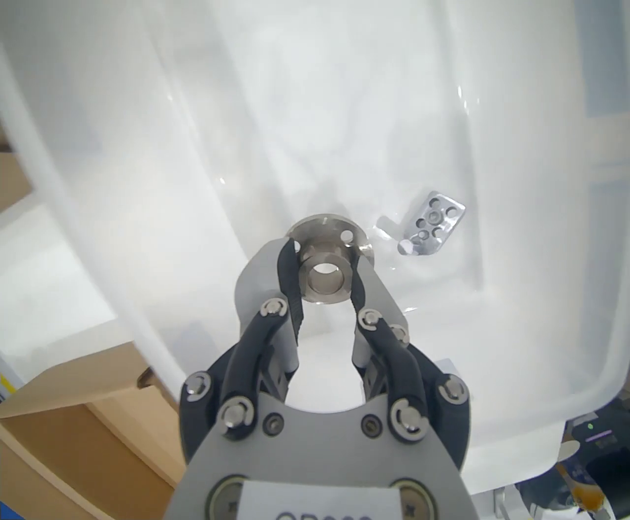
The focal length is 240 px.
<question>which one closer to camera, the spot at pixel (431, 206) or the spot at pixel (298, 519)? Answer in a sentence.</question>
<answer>The spot at pixel (431, 206) and the spot at pixel (298, 519) differ in depth, and the closer of them is the spot at pixel (298, 519).</answer>
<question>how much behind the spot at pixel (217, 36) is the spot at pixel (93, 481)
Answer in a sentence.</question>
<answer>From the viewpoint, the spot at pixel (93, 481) is farther than the spot at pixel (217, 36) by approximately 0.096 metres.</answer>
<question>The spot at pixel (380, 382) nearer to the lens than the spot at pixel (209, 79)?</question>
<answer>yes</answer>
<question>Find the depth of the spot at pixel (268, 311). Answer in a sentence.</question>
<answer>The spot at pixel (268, 311) sits 0.091 metres from the camera.</answer>
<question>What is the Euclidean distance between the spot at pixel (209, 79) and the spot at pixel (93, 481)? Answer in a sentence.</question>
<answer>From the spot at pixel (209, 79) to the spot at pixel (93, 481) it is 0.403 metres.</answer>
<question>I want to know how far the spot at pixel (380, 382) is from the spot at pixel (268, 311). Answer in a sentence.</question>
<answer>The distance of the spot at pixel (380, 382) from the spot at pixel (268, 311) is about 0.046 metres.</answer>
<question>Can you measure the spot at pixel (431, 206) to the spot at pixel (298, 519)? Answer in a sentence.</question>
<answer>The segment joining the spot at pixel (431, 206) and the spot at pixel (298, 519) has a length of 0.170 metres.</answer>
